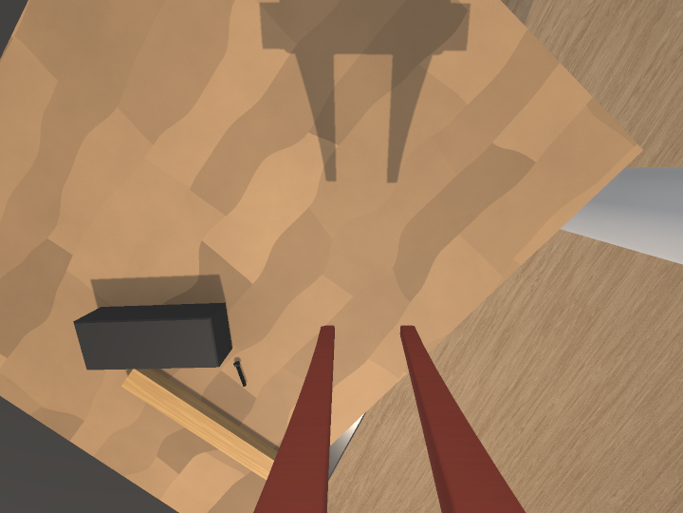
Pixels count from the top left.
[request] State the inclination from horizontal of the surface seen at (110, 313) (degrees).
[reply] 90°.
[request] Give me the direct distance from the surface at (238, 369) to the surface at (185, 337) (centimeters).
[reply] 5 centimetres.
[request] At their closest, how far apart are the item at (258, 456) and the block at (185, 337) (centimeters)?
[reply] 1 centimetre.
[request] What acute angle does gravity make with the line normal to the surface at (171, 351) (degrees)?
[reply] 0°.
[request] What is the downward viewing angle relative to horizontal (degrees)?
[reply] 75°.
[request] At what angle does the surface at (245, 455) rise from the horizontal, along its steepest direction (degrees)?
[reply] 0°.
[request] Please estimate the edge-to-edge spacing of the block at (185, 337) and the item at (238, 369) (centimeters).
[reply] 1 centimetre.
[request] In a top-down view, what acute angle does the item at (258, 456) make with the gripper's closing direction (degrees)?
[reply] 39°.
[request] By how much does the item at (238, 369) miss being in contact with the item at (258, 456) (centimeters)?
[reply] 4 centimetres.
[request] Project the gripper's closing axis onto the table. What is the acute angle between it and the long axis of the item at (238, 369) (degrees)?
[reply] 76°.
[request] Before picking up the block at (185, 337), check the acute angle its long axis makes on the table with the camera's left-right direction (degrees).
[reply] 3°.
